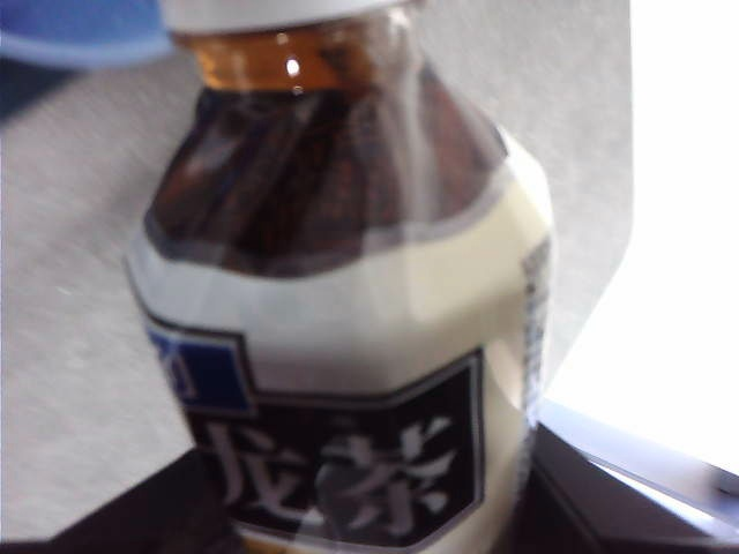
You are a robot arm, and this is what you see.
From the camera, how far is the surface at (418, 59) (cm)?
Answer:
The surface at (418, 59) sits about 31.3 cm away.
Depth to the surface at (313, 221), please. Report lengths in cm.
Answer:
Estimated at 8.0 cm.
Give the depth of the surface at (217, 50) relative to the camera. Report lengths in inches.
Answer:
Roughly 7.4 in from the viewpoint.
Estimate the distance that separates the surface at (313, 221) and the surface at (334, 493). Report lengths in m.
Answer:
I get 0.039 m.
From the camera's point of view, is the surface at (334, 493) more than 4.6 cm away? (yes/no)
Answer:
yes
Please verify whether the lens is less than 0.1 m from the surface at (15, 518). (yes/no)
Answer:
no
